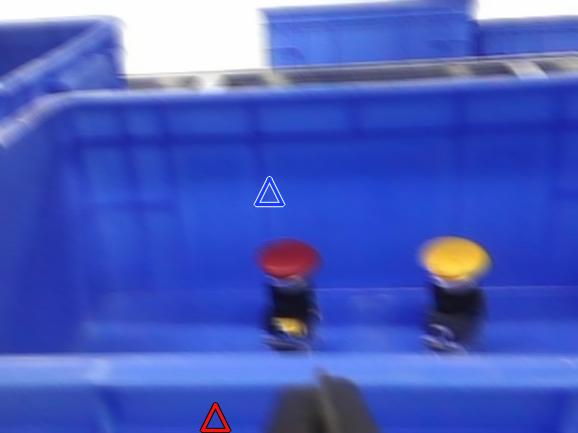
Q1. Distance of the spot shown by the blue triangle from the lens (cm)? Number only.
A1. 52.2

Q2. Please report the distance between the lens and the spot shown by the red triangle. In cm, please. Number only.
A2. 21.5

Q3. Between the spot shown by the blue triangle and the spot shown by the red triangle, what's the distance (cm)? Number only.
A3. 31.6

